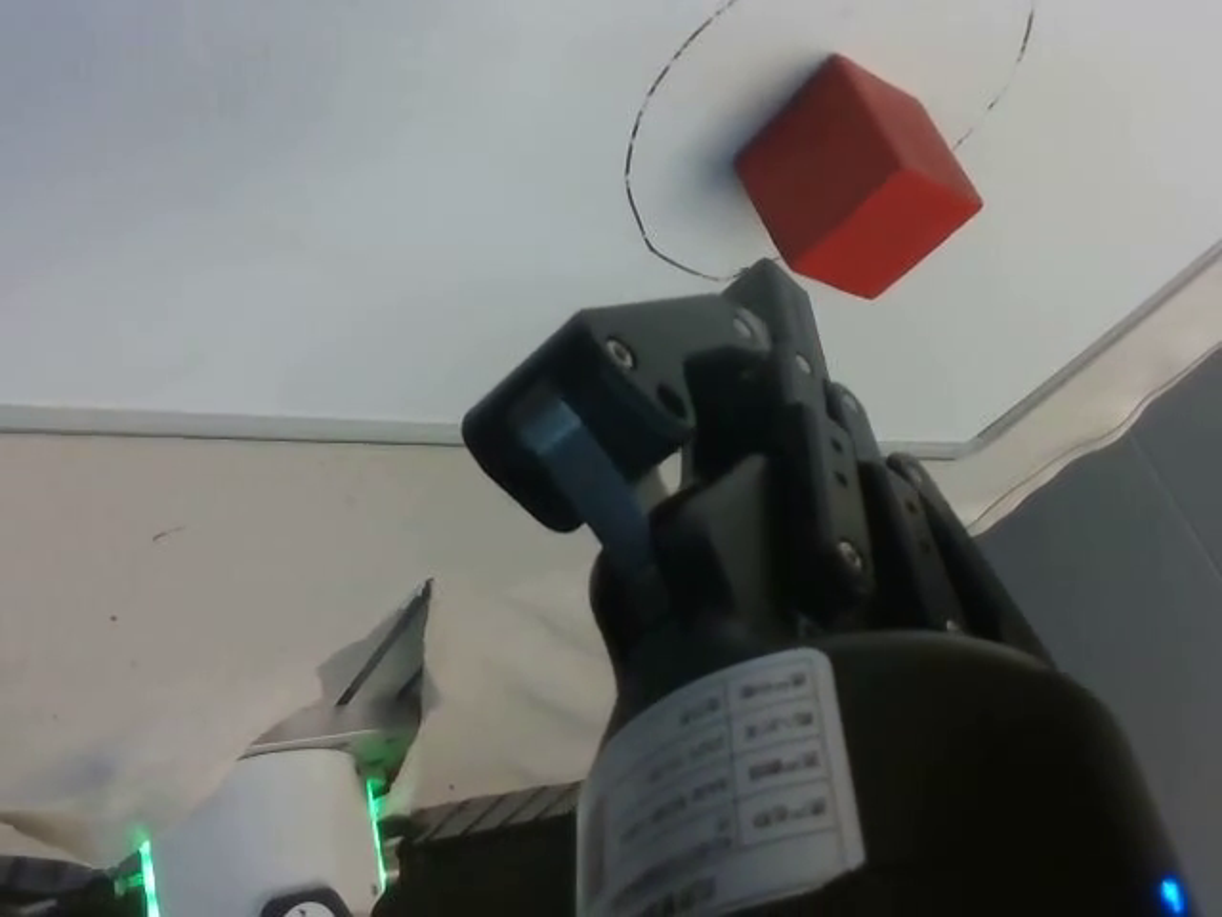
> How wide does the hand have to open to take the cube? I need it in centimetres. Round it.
7 centimeters
